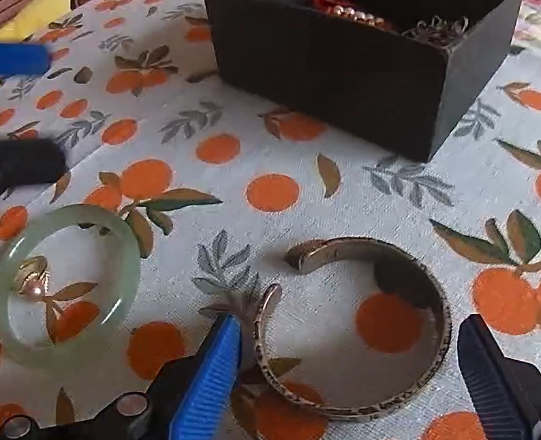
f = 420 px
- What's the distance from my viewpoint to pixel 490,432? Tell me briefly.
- Pixel 490,432 appears at a camera distance of 3.0 inches.
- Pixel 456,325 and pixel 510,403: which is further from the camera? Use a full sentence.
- Between pixel 456,325 and pixel 510,403, the more distant from the lens is pixel 456,325.
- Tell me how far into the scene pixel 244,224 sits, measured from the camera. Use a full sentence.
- From the viewpoint of this photo, pixel 244,224 is 6.3 inches away.
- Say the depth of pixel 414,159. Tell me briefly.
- The z-distance from the camera to pixel 414,159 is 6.8 inches.
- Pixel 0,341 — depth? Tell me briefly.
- The picture puts pixel 0,341 at a depth of 5.5 inches.
